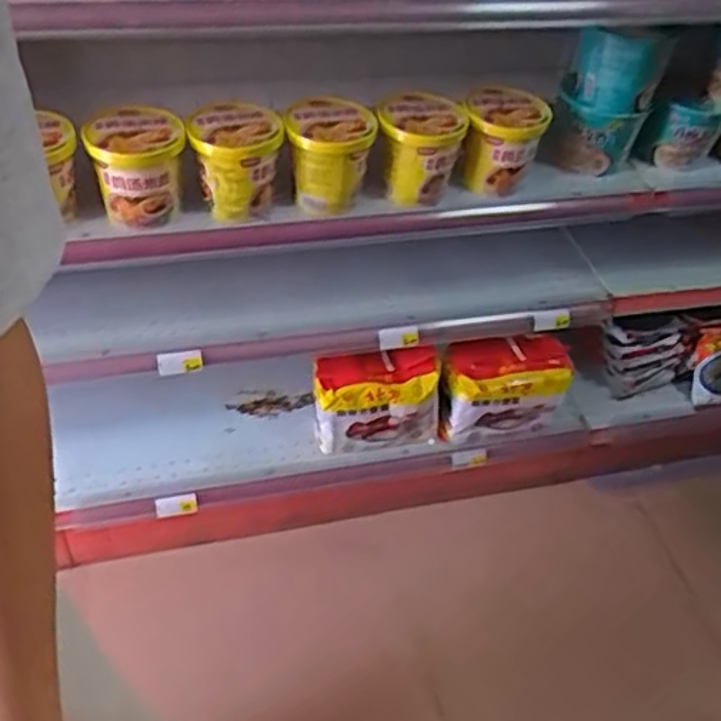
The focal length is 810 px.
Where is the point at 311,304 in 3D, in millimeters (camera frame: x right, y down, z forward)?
(-75, -86, 1252)

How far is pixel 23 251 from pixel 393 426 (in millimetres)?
990

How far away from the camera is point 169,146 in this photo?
937 mm

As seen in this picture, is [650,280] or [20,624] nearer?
[20,624]

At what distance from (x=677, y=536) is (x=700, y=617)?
0.138 m

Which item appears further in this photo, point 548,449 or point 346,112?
point 548,449

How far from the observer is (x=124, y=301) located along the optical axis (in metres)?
1.153

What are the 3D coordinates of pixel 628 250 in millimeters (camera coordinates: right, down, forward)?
(432, -177, 1300)

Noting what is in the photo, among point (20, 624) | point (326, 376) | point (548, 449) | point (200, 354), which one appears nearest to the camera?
point (20, 624)

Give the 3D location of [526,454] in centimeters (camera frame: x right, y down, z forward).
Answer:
(27.8, 15.8, 135.7)

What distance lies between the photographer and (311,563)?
1517mm

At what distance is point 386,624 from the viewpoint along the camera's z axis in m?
1.445

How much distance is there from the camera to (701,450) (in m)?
1.453

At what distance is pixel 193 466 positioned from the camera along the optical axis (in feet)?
4.240

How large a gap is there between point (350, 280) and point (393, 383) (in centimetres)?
19.0

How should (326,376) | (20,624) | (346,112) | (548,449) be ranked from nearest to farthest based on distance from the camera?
(20,624), (346,112), (326,376), (548,449)

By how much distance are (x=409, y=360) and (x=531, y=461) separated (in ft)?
1.008

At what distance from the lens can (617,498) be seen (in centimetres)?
143.0

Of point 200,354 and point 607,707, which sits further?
point 607,707

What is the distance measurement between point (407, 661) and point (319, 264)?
69.1cm

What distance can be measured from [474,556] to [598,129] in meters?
0.806

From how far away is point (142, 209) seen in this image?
96.1 cm

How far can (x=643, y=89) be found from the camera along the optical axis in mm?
1063
